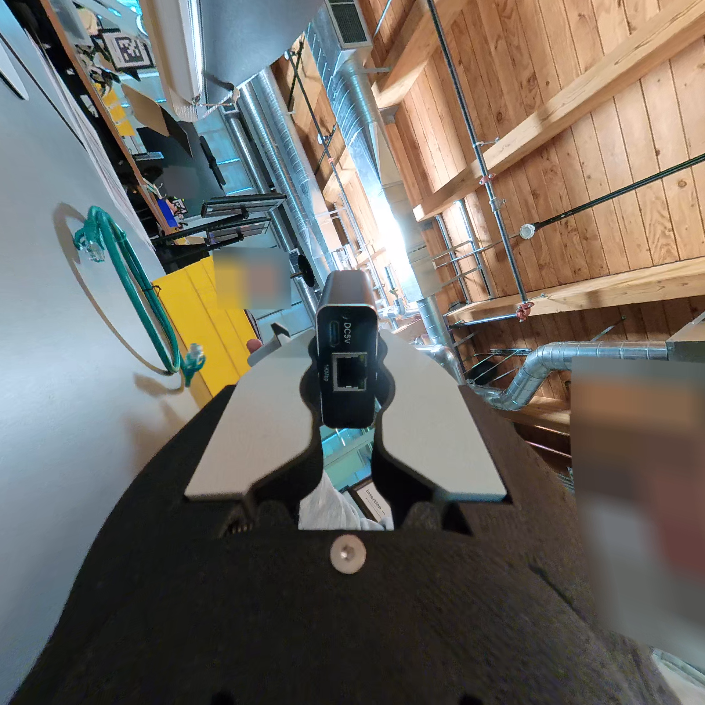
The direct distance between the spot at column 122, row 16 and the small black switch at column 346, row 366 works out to 39cm.
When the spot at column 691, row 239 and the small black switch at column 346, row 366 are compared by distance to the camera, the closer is the small black switch at column 346, row 366.
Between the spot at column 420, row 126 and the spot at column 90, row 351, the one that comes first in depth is the spot at column 90, row 351.
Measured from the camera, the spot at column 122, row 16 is 26cm away.
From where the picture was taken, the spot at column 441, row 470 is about 7cm away.
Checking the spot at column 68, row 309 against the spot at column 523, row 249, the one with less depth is the spot at column 68, row 309.
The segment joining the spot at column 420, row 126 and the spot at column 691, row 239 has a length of 259cm.
